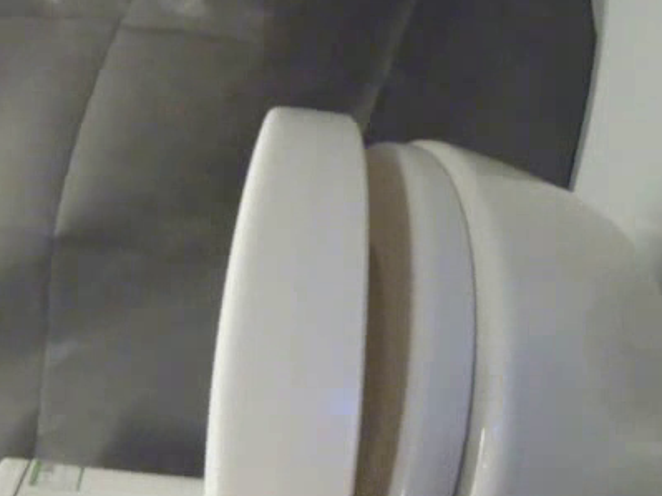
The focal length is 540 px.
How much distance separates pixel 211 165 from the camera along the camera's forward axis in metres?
0.65

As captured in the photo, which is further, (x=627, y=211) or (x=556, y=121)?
(x=556, y=121)

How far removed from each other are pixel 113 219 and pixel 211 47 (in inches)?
10.63

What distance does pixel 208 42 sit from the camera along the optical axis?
0.62 meters

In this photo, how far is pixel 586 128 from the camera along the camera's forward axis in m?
0.71

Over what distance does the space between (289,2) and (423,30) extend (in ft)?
0.57

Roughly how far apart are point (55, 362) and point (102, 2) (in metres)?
0.55

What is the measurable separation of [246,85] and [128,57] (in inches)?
6.21

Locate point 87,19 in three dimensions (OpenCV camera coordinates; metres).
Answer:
(-0.312, -0.358, 0.595)

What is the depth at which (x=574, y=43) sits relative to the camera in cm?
70.3

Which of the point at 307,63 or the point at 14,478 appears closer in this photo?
the point at 14,478

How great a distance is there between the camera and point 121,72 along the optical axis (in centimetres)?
61.5

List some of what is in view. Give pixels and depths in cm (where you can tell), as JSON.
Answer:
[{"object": "bowl", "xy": [578, 390]}, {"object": "seat", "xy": [423, 349]}, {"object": "black cloth wall", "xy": [105, 166], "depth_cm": 63.4}, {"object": "lid", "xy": [287, 365]}]

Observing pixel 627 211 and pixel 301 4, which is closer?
pixel 627 211

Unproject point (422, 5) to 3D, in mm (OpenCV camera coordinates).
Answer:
(108, -379, 655)

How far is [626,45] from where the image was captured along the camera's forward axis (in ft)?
2.24

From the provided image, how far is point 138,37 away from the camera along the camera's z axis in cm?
60.9

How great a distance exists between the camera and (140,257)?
660mm
